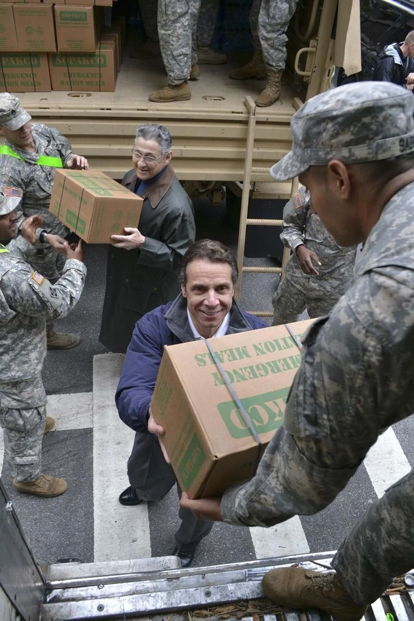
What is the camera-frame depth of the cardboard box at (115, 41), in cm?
457.4
